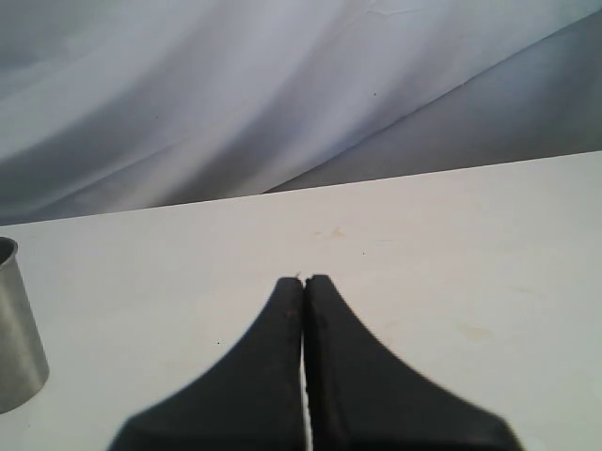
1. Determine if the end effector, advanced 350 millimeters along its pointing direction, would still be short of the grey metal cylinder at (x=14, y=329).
no
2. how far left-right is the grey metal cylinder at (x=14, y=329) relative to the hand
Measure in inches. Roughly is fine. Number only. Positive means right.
-8
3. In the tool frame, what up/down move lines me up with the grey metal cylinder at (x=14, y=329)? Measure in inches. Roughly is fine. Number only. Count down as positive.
5
